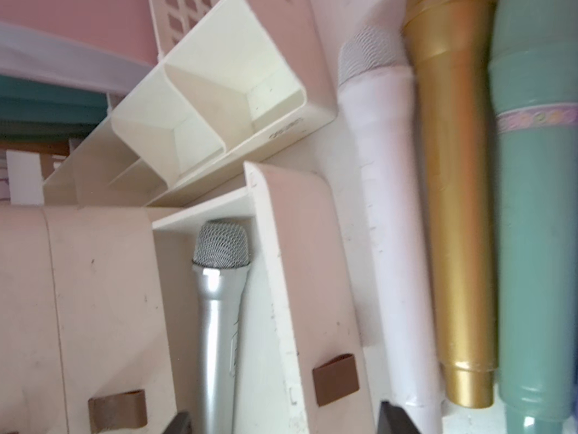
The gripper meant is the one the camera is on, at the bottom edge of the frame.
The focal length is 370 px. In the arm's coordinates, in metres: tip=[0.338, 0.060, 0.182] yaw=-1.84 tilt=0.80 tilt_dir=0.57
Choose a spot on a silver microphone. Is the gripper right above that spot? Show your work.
Silver microphone: pixel (219, 348)
Going straight down, the gripper lands at: (443, 325)
Gap right in the picture ≈ -0.185 m
Gap up in the picture ≈ -0.044 m
Picture right, in the arm's axes = (cos(yaw), sin(yaw)) = (cos(-1.84), sin(-1.84)) = (-0.266, -0.964)
Picture up, in the arm's axes = (-sin(yaw), cos(yaw)) = (0.964, -0.266)
Move = gap right · picture right + gap up · picture up = -0.185 · (-0.266, -0.964) + (-0.044) · (0.964, -0.266) = (0.007, 0.190) m
Target = tip + move = (0.338, 0.060) + (0.007, 0.190) = (0.345, 0.250) m
Length of the move = √(0.007² + 0.190²) = 0.190 m
Lined up (within 0.02 m)? 0.190 ≥ 0.02, so no
